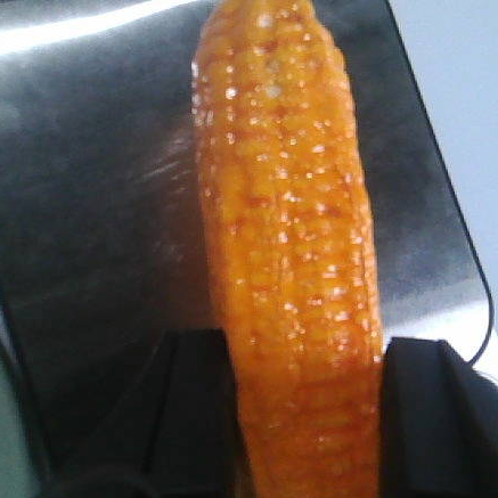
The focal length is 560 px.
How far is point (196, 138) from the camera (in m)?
0.11
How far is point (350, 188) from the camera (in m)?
0.10
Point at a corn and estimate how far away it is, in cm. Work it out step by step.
Location: (287, 217)
Opposite edges: (210, 271), (374, 252)
Apparent size = √((374 − 210)² + (271 − 252)²) = 165 px
Real size ≈ 3.1 cm
Depth = focal length × real size / apparent size = 560 × 3.1 / 165 = 10.5 cm
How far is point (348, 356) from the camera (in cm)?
10.0
